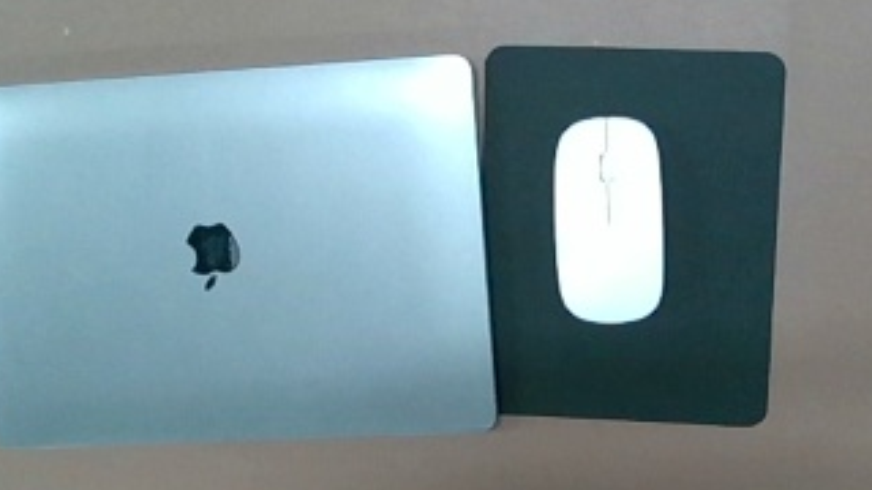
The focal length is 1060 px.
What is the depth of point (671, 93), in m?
0.57
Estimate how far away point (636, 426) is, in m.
0.60
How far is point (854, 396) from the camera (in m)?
0.59
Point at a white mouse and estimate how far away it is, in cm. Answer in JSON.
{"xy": [606, 161], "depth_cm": 57.7}
